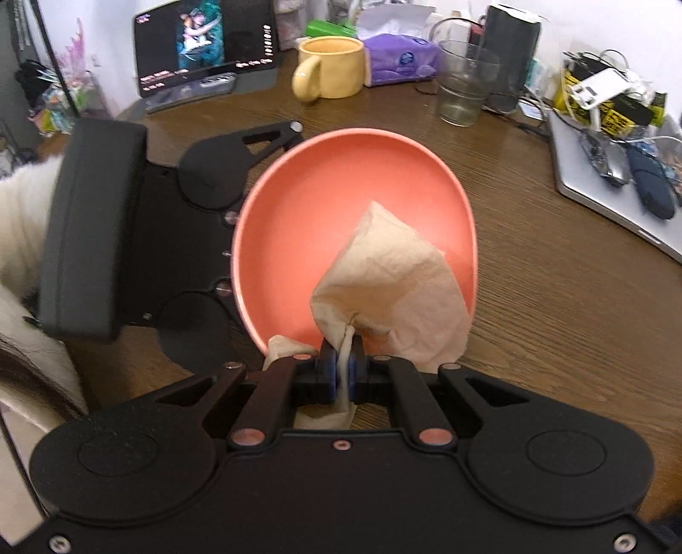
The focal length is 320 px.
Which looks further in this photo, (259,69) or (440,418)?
(259,69)

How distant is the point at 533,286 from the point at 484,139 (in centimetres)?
23.4

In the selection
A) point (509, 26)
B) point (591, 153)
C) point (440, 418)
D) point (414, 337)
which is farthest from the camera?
point (591, 153)

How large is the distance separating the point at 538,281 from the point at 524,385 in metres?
0.103

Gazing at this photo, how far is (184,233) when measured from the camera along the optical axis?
14.4cm

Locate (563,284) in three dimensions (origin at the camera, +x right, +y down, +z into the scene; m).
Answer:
(0.215, 0.011, 0.257)

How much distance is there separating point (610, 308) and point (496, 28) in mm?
387

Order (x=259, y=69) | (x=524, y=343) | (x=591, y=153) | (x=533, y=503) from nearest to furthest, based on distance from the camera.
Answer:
(x=533, y=503) → (x=524, y=343) → (x=591, y=153) → (x=259, y=69)

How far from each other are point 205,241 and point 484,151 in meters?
0.359

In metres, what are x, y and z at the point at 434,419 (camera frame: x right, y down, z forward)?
(0.020, 0.031, 0.061)

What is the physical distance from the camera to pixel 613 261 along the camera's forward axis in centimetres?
27.0

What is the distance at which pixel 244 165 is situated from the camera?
0.157 metres

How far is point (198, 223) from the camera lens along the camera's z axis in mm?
147

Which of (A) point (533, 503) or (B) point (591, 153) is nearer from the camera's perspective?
(A) point (533, 503)

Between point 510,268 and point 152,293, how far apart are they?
0.922ft

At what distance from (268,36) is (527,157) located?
49.7cm

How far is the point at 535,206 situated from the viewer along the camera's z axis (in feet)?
1.025

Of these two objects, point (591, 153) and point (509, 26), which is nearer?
point (509, 26)

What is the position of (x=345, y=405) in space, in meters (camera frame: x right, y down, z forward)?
(0.001, 0.046, 0.104)

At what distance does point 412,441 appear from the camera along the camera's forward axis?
0.055m

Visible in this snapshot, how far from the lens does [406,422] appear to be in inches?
2.44

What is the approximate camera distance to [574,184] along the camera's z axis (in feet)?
1.013

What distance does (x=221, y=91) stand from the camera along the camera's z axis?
446mm
